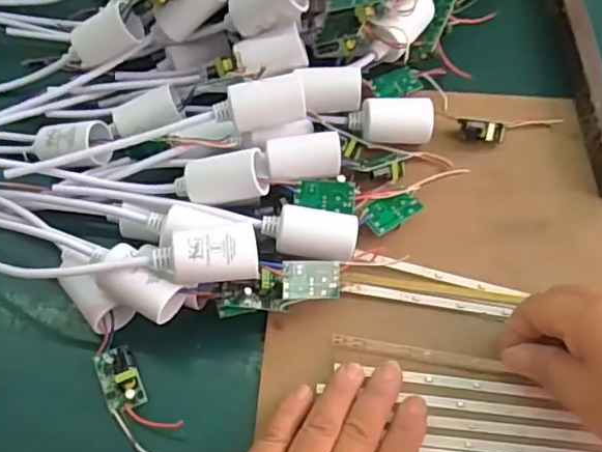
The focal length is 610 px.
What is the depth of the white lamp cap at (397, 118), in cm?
39.8
